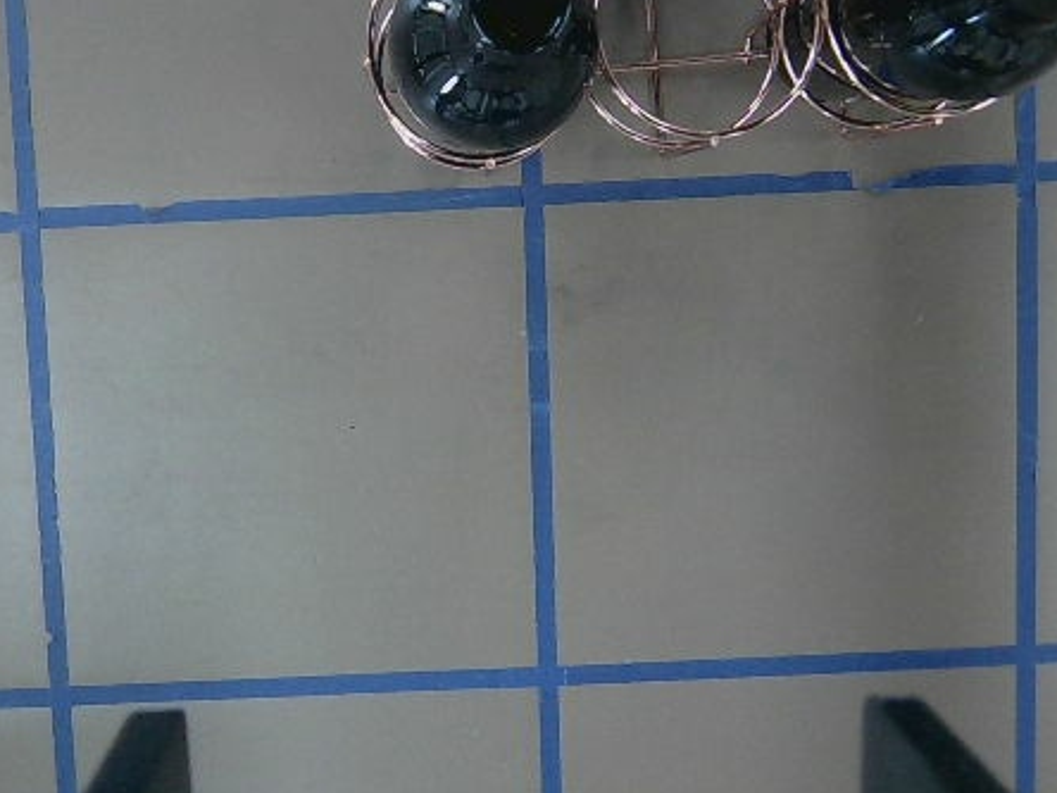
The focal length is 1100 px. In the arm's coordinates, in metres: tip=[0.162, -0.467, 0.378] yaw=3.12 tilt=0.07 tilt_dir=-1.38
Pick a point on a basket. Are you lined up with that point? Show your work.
Basket: pixel (667, 13)
Going straight down, the gripper lands at: (476, 422)
Error right in the picture ≈ 0.095 m
Error up in the picture ≈ 0.194 m
Picture right, in the arm's axes = (cos(yaw), sin(yaw)) = (cos(3.12), sin(3.12)) = (-1.000, 0.022)
Picture up, in the arm's axes = (-sin(yaw), cos(yaw)) = (-0.022, -1.000)
Move = error right × picture right + error up × picture up = 0.095 × (-1.000, 0.022) + 0.194 × (-0.022, -1.000) = (-0.099, -0.192) m
Goal = tip + move = (0.162, -0.467) + (-0.099, -0.192) = (0.063, -0.659) m
Distance to move = √((-0.099)² + (-0.192)²) = 0.216 m
Lined up (within 0.02 m)? 0.216 ≥ 0.02, so no
